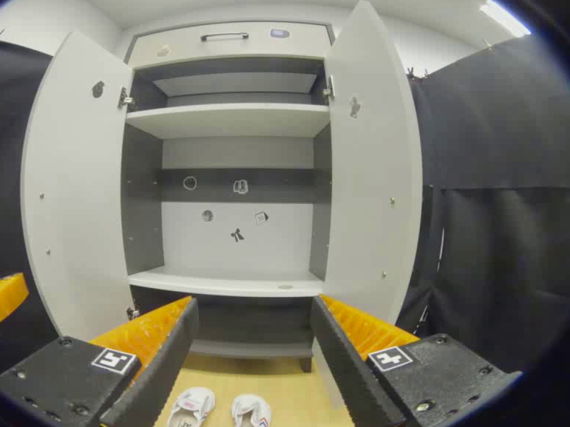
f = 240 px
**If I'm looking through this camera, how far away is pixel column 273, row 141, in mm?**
about 698 millimeters

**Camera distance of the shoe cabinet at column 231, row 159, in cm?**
about 69.0 centimeters

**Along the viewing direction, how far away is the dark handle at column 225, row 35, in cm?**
about 39.2 centimeters

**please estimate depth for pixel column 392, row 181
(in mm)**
about 264 millimeters

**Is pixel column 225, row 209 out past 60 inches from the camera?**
no

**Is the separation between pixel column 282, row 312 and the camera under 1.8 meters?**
yes

